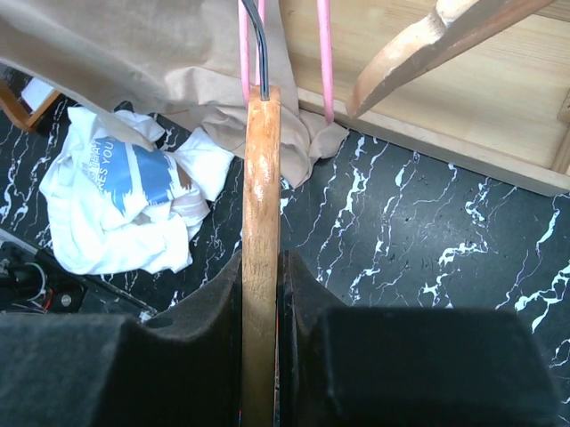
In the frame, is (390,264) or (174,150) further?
(174,150)

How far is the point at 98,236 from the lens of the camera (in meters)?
0.552

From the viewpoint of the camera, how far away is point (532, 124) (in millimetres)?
454

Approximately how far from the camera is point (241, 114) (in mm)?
463

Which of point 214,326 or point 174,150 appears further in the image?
point 174,150

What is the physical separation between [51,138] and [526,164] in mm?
753

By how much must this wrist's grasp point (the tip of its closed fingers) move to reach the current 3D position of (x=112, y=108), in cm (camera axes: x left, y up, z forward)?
(18.8, 14.0, 24.6)

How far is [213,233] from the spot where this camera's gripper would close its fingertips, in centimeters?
41.5

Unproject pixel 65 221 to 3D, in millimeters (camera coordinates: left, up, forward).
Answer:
(378, -9, 595)

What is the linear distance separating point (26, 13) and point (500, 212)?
53.9 centimetres

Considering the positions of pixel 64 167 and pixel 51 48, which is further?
pixel 64 167

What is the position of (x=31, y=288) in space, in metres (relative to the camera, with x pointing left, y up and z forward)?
(0.425, -0.120, 0.579)

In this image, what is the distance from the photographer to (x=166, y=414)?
0.043 meters

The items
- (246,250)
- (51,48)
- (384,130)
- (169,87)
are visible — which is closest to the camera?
(246,250)

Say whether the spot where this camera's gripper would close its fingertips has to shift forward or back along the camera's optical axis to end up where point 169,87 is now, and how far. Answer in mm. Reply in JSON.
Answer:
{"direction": "forward", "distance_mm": 263}

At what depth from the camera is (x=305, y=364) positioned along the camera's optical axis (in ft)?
0.168

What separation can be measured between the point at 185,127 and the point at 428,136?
0.371 metres

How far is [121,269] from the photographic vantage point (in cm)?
56.3

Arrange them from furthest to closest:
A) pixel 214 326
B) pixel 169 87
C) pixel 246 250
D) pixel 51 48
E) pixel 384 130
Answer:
pixel 384 130, pixel 169 87, pixel 51 48, pixel 246 250, pixel 214 326

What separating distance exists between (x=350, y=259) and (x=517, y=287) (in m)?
0.217

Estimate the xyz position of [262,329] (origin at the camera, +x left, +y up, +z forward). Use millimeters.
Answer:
(7, -33, 101)

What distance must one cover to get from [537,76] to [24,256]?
859 mm

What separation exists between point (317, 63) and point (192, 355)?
0.540 meters

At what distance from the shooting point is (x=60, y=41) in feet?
0.948

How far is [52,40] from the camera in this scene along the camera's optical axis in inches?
11.20

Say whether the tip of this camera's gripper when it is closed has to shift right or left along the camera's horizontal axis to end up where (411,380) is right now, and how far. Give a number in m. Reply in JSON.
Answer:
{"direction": "right", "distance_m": 0.019}

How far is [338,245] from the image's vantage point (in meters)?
0.506
